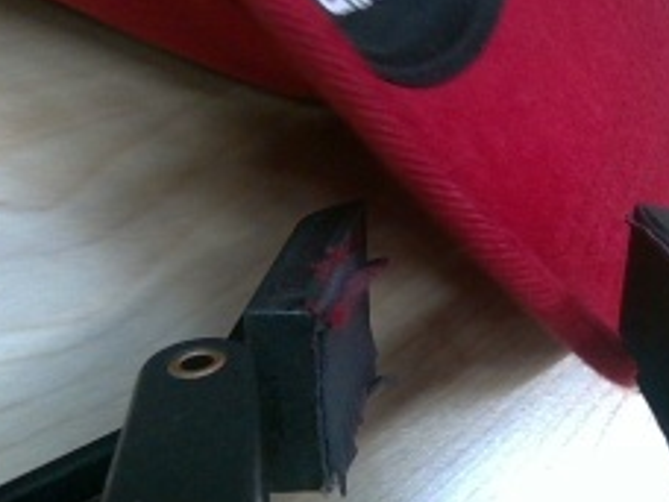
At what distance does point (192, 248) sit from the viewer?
5.43 inches

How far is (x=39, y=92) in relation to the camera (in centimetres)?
14.5

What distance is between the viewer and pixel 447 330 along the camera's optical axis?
0.466 ft

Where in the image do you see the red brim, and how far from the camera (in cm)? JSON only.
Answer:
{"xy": [553, 148], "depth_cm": 15.8}

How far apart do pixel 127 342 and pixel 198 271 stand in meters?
0.019

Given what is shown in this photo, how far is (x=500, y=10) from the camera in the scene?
0.549 feet

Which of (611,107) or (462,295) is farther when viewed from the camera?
(611,107)

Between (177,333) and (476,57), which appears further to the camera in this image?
(476,57)

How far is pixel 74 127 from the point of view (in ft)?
0.470

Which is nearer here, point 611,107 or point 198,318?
point 198,318

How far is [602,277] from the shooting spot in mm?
147

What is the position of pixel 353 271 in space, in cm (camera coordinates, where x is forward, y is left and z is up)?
(9.2, -0.3, -0.3)

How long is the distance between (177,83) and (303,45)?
79mm

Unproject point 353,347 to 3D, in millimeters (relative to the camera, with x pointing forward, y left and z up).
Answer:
(90, -3, -14)

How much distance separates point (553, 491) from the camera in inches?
5.20

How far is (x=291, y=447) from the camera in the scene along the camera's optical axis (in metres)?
0.080

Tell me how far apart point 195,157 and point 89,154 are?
2.1cm

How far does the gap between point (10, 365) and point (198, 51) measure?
72 millimetres
